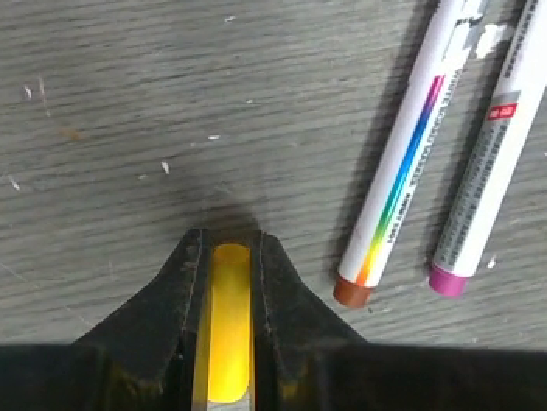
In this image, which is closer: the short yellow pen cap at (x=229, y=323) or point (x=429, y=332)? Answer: short yellow pen cap at (x=229, y=323)
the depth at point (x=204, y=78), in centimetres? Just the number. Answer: 13.4
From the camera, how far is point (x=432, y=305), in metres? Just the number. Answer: 0.176
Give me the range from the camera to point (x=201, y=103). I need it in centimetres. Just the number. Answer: 13.7
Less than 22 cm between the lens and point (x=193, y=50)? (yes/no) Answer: yes
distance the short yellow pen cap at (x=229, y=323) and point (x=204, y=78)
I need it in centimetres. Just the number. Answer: 5.8
